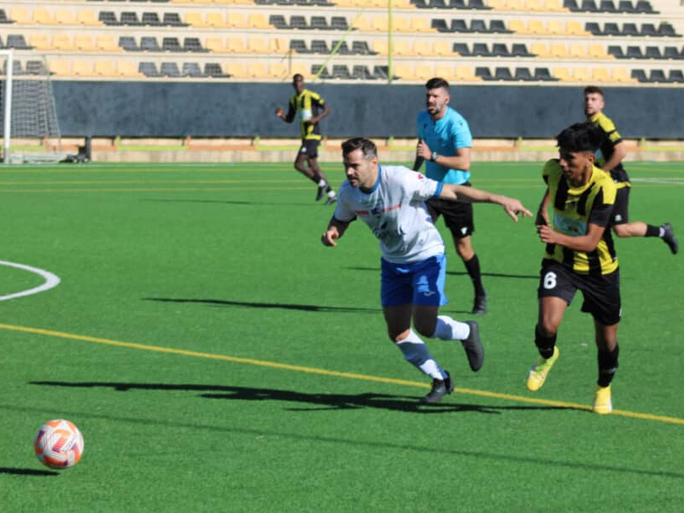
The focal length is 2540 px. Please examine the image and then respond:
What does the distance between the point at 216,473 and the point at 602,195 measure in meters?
3.63

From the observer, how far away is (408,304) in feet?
54.0

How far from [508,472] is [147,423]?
2804mm

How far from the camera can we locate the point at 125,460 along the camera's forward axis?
12986 millimetres

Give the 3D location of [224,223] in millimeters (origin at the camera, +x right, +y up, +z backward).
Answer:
(-1901, 533, -41059)

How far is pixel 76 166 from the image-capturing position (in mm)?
74776

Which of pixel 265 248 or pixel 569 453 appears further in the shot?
pixel 265 248

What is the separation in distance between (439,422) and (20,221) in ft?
86.8

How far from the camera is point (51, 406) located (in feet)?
51.0

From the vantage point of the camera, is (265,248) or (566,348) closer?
(566,348)

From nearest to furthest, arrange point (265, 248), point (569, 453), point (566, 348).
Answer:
point (569, 453) < point (566, 348) < point (265, 248)

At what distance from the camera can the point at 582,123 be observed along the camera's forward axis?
49.7 feet

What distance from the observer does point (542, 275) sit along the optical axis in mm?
15807

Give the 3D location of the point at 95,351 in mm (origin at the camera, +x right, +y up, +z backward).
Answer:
(-1893, -726, -19457)

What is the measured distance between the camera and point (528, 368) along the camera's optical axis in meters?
18.3

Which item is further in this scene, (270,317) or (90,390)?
(270,317)

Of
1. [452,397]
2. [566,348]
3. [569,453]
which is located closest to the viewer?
[569,453]

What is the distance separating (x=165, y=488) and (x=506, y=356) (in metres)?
7.64

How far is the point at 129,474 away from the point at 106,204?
115ft

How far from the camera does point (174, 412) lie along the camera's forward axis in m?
15.3

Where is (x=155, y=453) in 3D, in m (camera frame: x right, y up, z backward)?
(-0.97, -1.03, -13.29)

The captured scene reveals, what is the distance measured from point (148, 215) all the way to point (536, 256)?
11.8 metres

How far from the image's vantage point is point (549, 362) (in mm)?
16144
